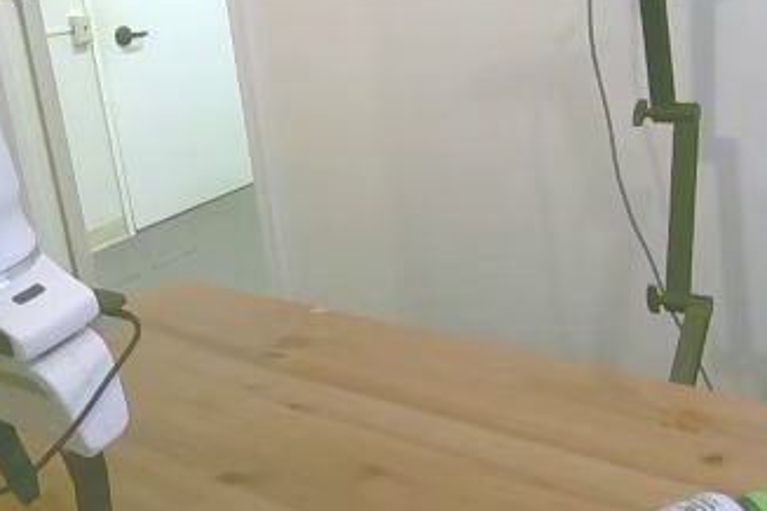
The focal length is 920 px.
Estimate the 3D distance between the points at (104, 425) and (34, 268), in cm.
11.5
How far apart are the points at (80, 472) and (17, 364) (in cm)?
10.3
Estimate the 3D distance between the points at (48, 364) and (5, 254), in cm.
7.9
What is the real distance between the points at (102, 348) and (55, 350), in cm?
3.1
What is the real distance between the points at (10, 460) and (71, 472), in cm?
9.7
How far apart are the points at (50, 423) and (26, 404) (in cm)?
2.5
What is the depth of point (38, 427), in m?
0.63
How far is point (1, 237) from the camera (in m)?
0.61
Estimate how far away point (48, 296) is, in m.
0.60
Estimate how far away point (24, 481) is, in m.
0.73
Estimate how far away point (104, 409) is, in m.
0.60
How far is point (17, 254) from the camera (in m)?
0.61
